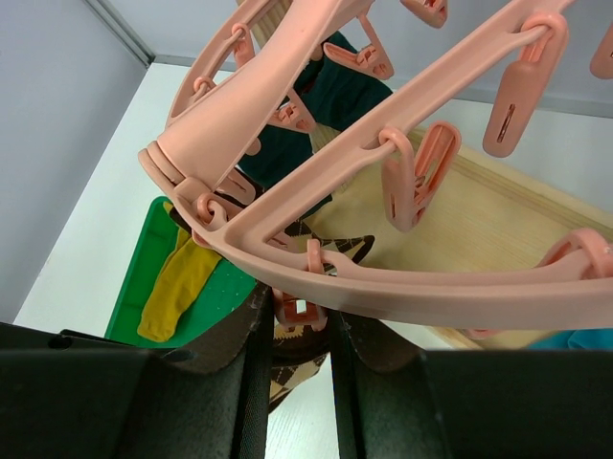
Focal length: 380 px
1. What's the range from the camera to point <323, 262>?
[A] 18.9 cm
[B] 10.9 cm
B
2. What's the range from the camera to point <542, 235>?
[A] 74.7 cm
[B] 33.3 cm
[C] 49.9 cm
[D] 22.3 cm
C
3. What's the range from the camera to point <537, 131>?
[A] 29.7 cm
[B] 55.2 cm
B
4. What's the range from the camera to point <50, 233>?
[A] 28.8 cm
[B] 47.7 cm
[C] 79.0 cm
C
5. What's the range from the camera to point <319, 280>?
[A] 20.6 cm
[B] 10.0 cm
B
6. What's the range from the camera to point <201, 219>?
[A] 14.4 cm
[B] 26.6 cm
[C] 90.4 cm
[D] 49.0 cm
A
